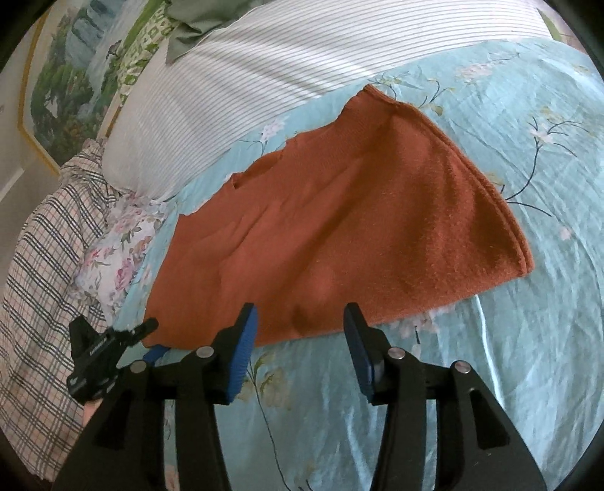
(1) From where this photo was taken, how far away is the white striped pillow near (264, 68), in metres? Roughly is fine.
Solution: 0.34 m
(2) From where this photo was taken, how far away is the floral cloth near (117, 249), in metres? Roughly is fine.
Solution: 0.56 m
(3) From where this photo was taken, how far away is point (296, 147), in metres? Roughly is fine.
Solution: 0.31 m
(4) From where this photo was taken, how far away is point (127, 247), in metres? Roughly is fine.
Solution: 0.57 m
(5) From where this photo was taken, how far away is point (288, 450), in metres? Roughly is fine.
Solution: 0.12 m
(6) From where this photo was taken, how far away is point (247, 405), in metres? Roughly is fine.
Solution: 0.17 m
